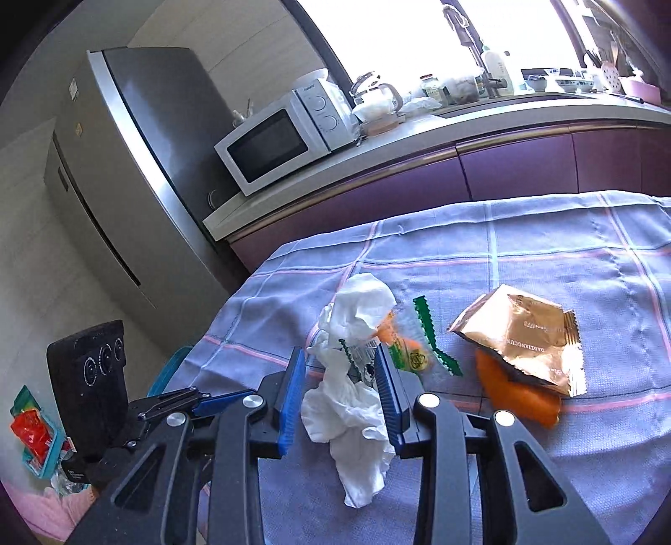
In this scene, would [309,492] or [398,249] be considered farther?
[398,249]

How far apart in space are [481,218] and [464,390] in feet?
0.705

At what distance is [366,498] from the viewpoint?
11.3cm

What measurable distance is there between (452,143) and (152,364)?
1.789 metres

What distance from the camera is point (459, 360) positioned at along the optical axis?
170 millimetres

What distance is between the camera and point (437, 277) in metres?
0.247

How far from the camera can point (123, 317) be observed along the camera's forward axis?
1.137 metres

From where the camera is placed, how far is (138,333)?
1203 mm

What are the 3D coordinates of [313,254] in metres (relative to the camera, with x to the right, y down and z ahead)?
(-0.038, -0.058, 0.409)

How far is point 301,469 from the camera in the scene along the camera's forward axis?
0.157 m

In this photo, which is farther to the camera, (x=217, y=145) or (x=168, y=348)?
(x=168, y=348)

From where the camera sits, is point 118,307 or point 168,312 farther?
point 118,307

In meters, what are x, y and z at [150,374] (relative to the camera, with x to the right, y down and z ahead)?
(-1.150, 0.513, 1.214)

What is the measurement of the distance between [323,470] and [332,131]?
2.691ft

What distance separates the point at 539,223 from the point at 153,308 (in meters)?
1.376

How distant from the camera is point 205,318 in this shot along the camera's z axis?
37.36 inches

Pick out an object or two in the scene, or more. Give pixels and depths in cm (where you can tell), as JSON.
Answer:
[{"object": "crumpled white tissue", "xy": [348, 415], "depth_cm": 14.7}, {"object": "microwave", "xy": [276, 142], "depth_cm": 73.5}, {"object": "bronze snack packet", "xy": [524, 335], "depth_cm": 13.2}, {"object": "grey fridge", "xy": [125, 167]}]

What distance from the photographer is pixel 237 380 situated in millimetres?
261
